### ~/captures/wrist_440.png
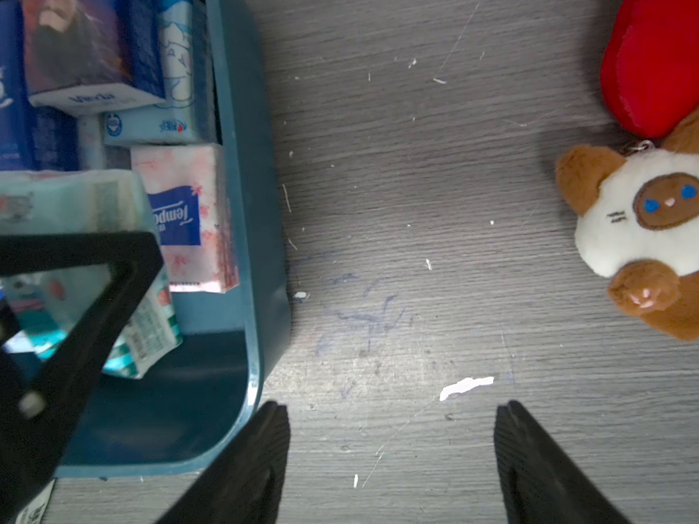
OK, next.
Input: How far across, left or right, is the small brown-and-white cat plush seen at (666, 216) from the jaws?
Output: It comes to 0.119 m right.
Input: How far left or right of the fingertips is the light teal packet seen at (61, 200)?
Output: 0.126 m left, roughly.
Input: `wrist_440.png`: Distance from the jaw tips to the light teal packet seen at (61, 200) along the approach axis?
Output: Approximately 0.052 m.
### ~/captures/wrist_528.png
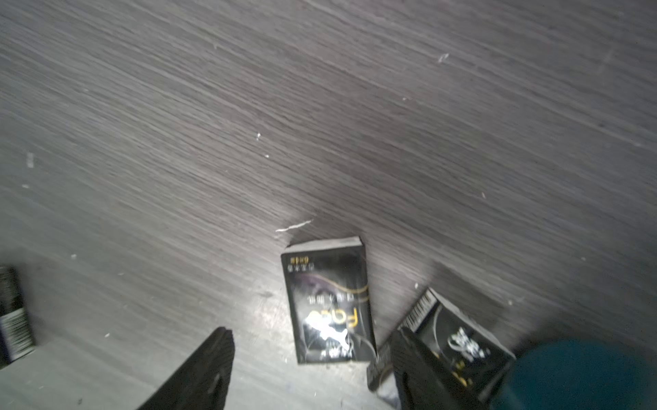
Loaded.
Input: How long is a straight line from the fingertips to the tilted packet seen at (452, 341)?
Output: Approximately 0.079 m.
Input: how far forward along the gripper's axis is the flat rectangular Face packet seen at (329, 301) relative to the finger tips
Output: 0.029 m forward.
